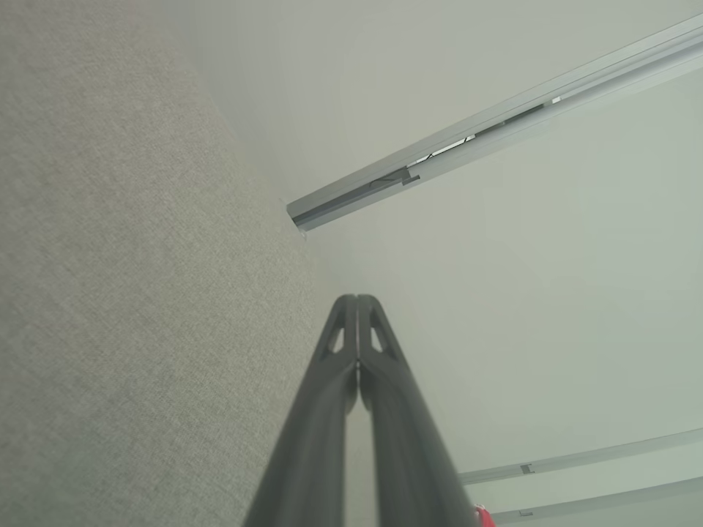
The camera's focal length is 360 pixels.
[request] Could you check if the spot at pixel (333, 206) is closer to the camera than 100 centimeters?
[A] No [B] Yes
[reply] [B]
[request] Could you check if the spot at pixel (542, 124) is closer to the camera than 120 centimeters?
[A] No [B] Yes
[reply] [B]
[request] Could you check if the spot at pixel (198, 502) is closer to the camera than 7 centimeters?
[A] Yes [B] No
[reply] [B]
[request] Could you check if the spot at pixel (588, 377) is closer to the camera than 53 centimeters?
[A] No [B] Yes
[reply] [A]
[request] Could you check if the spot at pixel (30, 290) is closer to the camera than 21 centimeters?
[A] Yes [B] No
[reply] [A]
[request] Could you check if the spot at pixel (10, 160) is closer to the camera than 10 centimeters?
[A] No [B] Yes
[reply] [A]
